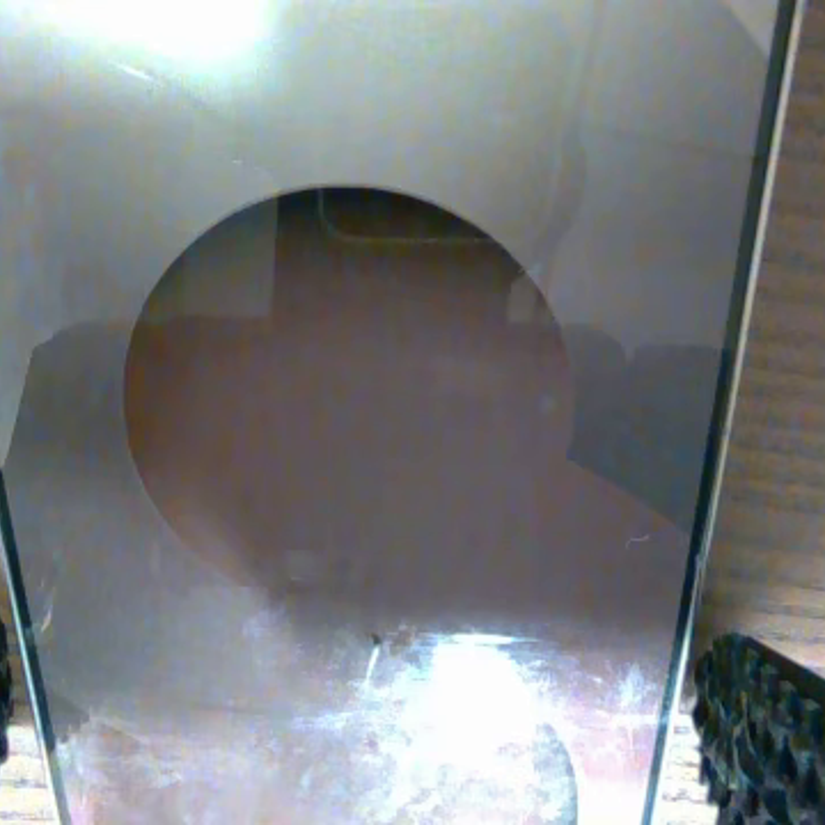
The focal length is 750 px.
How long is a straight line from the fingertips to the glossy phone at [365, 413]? About 1.4 inches from the glossy phone at [365, 413].
